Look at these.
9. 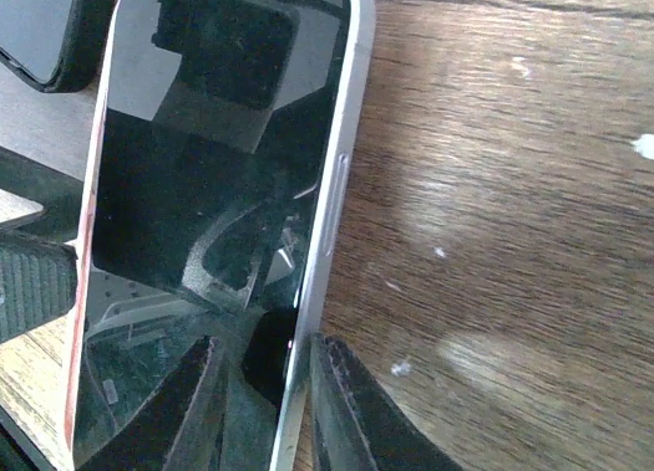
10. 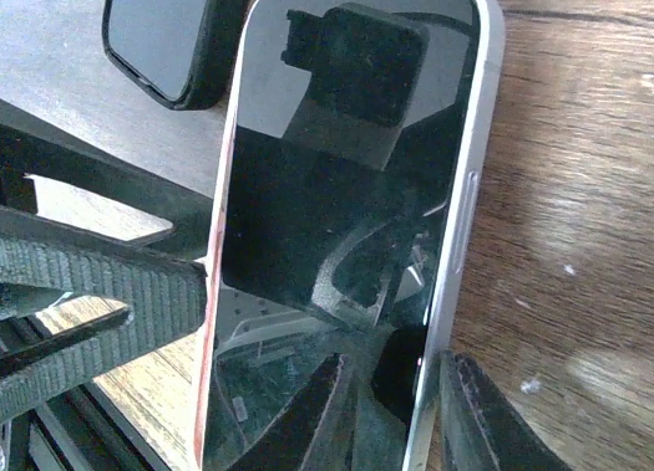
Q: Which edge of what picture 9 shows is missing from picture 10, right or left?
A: Right.
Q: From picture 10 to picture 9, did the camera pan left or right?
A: Right.
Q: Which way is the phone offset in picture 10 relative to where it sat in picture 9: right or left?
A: Right.
